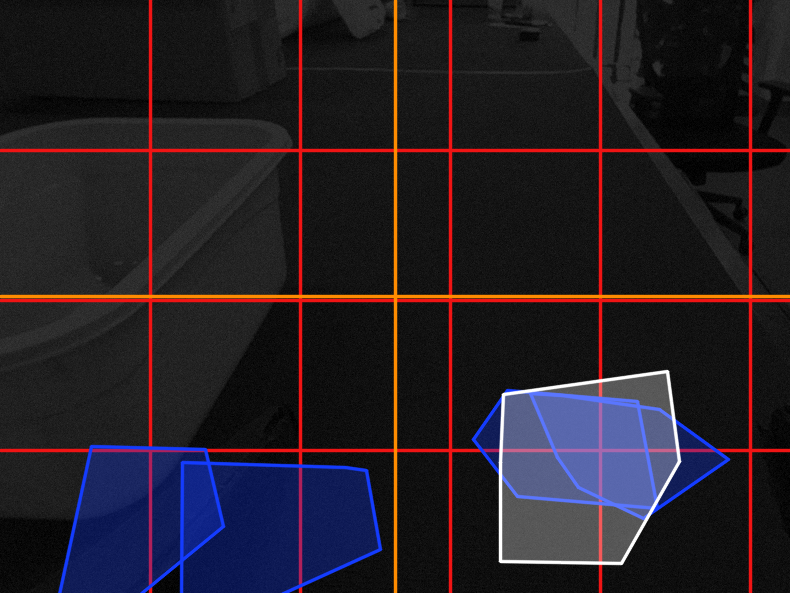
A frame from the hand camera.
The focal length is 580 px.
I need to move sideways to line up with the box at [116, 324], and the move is seventeen centimetres left.
